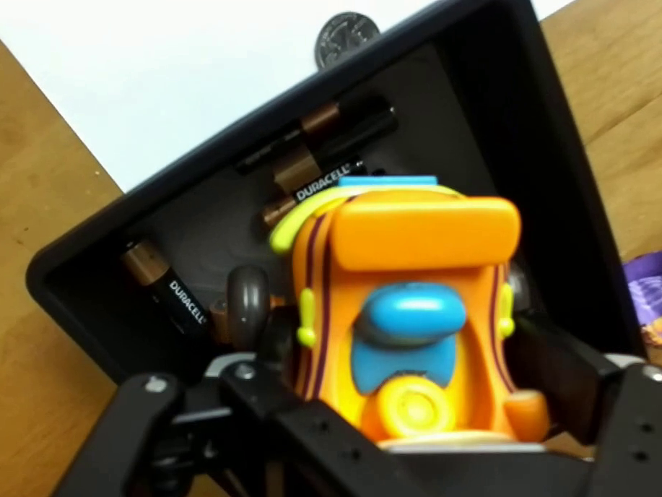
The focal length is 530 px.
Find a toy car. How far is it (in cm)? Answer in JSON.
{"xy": [414, 314], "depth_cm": 13.5}
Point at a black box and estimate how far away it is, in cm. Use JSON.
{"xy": [536, 160], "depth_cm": 18.3}
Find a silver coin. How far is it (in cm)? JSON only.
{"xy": [345, 37], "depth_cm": 18.6}
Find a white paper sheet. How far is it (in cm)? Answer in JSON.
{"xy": [145, 72], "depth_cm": 18.5}
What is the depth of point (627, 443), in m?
0.089
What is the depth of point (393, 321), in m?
0.135
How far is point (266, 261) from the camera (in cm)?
21.9
